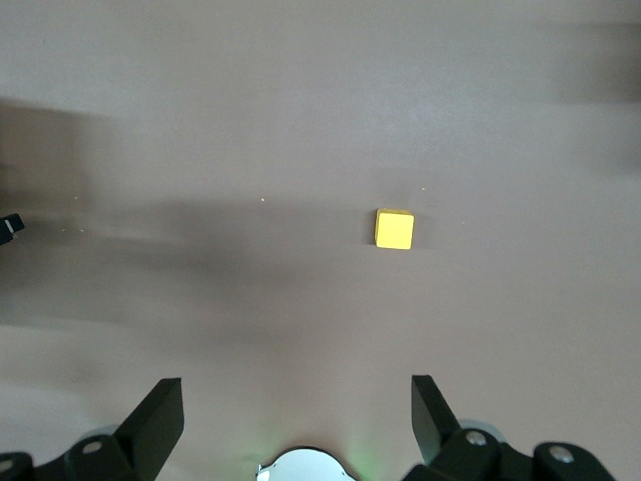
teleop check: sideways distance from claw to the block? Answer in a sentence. Compared with the fingertips, the block sits off to the side by 11.6cm to the right.
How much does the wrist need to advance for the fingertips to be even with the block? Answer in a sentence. The approach depth from the fingertips to the block is about 39.7cm.
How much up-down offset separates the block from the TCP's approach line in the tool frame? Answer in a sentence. The up/down move of the end effector in its own frame that lines it up with the block is 3.3cm up.
